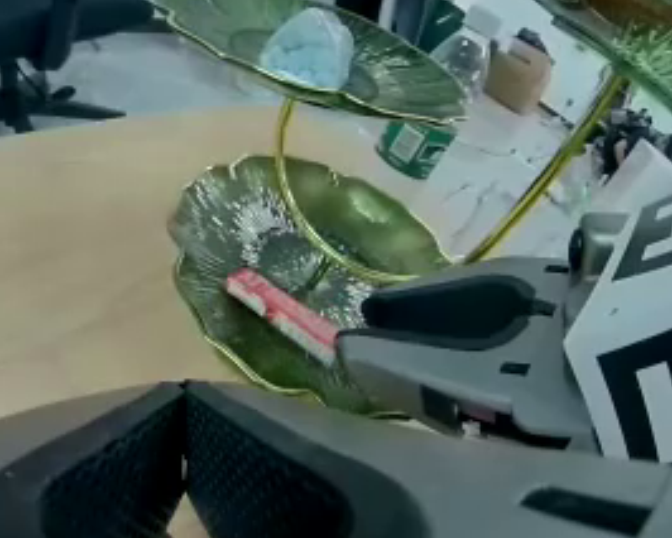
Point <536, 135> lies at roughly one hundred forty-three inches from the camera.
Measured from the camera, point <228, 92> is sixty inches away.
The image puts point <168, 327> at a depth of nine inches.
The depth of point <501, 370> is six inches.
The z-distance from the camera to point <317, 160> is eighteen inches.
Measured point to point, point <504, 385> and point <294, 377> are five inches apart.
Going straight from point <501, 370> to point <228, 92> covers sixty-six inches.
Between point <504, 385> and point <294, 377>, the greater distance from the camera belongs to point <294, 377>.
